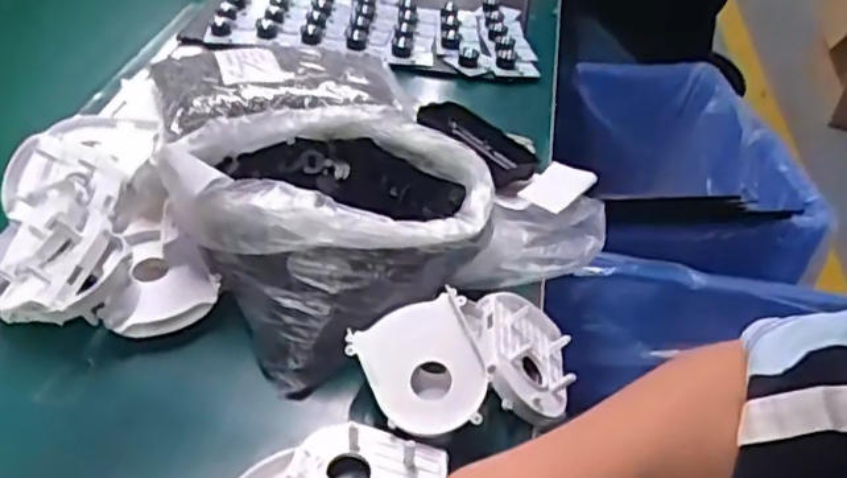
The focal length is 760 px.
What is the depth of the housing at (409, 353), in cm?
44.9
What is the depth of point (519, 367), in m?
0.460
